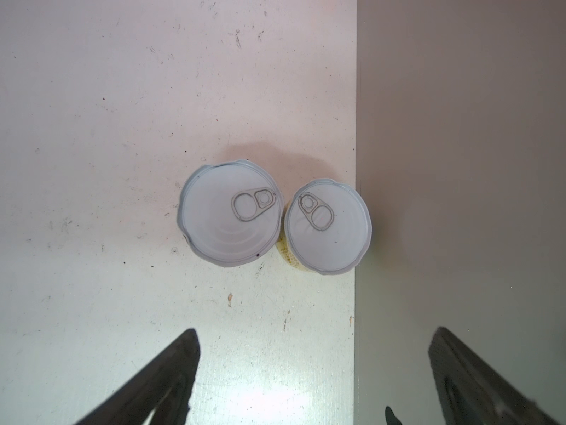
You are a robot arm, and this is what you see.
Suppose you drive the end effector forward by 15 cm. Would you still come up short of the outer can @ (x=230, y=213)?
no

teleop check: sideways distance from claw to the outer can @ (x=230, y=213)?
6 cm to the left

